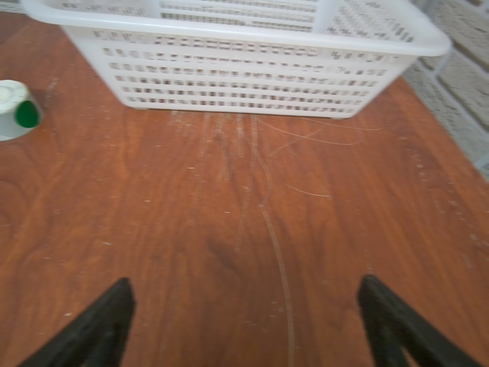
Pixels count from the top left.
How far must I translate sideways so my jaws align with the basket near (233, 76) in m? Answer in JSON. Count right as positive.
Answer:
{"right_m": -0.011}
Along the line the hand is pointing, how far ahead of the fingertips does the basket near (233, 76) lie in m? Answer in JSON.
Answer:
{"answer_m": 0.160}
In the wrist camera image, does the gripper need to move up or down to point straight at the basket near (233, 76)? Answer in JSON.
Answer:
{"answer": "up"}
